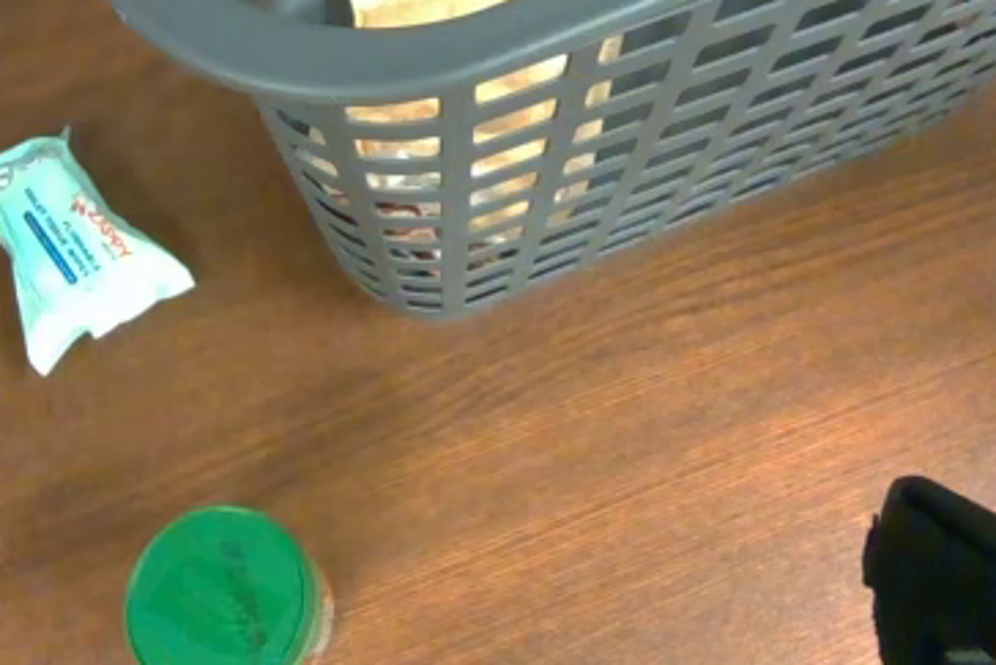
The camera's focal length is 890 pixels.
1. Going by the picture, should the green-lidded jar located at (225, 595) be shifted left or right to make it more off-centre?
Left
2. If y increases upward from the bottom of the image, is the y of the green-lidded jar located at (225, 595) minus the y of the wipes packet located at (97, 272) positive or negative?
Negative
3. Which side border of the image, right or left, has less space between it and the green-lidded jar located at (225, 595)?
Left
